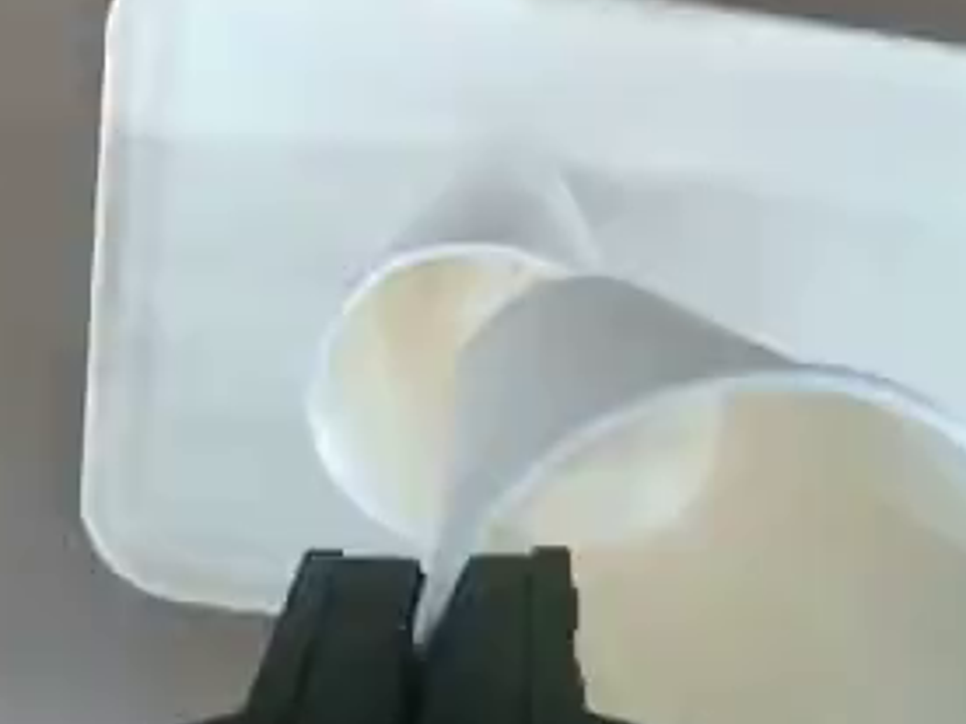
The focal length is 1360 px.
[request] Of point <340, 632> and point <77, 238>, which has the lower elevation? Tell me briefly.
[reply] It's point <77, 238>.
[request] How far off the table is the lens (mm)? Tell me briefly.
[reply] The camera is at 377 mm.
